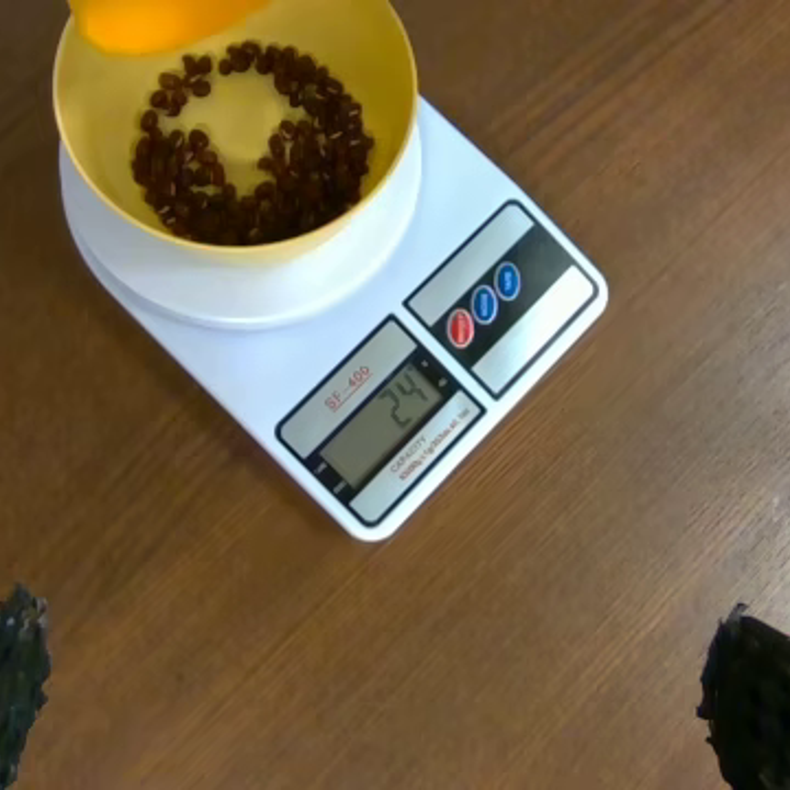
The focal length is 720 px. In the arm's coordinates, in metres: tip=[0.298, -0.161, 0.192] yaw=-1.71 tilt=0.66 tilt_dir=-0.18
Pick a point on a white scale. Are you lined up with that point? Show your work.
White scale: pixel (369, 350)
Where the gripper would land if it went straight down: (365, 575)
Error right in the picture ≈ 0.000 m
Error up in the picture ≈ 0.089 m
Picture right, in the arm's axes = (cos(yaw), sin(yaw)) = (cos(-1.71), sin(-1.71)) = (-0.139, -0.990)
Picture up, in the arm's axes = (-sin(yaw), cos(yaw)) = (0.990, -0.139)
Move = error right × picture right + error up × picture up = 0.000 × (-0.139, -0.990) + 0.089 × (0.990, -0.139) = (0.088, -0.012) m
New position = tip + move = (0.298, -0.161) + (0.088, -0.012) = (0.386, -0.173) m
Distance to move = √(0.088² + (-0.012)²) = 0.089 m
Lined up (within 0.02 m)? 0.089 ≥ 0.02, so no
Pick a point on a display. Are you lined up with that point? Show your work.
Display: pixel (402, 402)
Where the gripper would land if it went straight down: (365, 575)
Error right in the picture ≈ 0.014 m
Error up in the picture ≈ 0.069 m
Picture right, in the arm's axes = (cos(yaw), sin(yaw)) = (cos(-1.71), sin(-1.71)) = (-0.139, -0.990)
Picture up, in the arm's axes = (-sin(yaw), cos(yaw)) = (0.990, -0.139)
Move = error right × picture right + error up × picture up = 0.014 × (-0.139, -0.990) + 0.069 × (0.990, -0.139) = (0.066, -0.023) m
New position = tip + move = (0.298, -0.161) + (0.066, -0.023) = (0.364, -0.184) m
Distance to move = √(0.066² + (-0.023)²) = 0.070 m
Lined up (within 0.02 m)? 0.070 ≥ 0.02, so no
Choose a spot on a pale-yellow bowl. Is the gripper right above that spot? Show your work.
Pale-yellow bowl: pixel (358, 55)
Where the gripper would land if it went straight down: (365, 575)
Error right in the picture ≈ -0.007 m
Error up in the picture ≈ 0.191 m
Picture right, in the arm's axes = (cos(yaw), sin(yaw)) = (cos(-1.71), sin(-1.71)) = (-0.139, -0.990)
Picture up, in the arm's axes = (-sin(yaw), cos(yaw)) = (0.990, -0.139)
Move = error right × picture right + error up × picture up = -0.007 × (-0.139, -0.990) + 0.191 × (0.990, -0.139) = (0.190, -0.020) m
New position = tip + move = (0.298, -0.161) + (0.190, -0.020) = (0.488, -0.181) m
Distance to move = √(0.190² + (-0.020)²) = 0.191 m
Lined up (within 0.02 m)? 0.191 ≥ 0.02, so no
